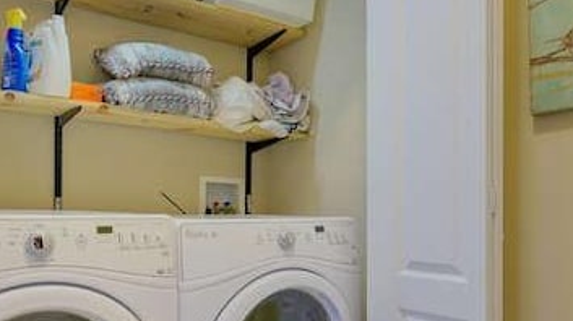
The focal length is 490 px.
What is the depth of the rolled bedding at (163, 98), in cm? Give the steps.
Endpoints: (102, 88), (212, 103)
Physical size ≈ 39.3 cm
Apparent size = sqrt((212 - 102)^2 + (103 - 88)^2) = 111 px
Distance from the camera = focal length * physical size / apparent size = 490 * 39.3 / 111 = 173.5 cm
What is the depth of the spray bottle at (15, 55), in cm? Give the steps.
Endpoints: (18, 8), (15, 92)
Physical size ≈ 25.3 cm
Apparent size = sqrt((18 - 15)^2 + (92 - 8)^2) = 84 px
Distance from the camera = focal length * physical size / apparent size = 490 * 25.3 / 84 = 147.6 cm
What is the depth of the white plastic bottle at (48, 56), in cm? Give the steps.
Endpoints: (54, 15), (54, 97)
Physical size ≈ 25.9 cm
Apparent size = 97 - 15 = 82 px
Distance from the camera = focal length * physical size / apparent size = 490 * 25.9 / 82 = 154.8 cm
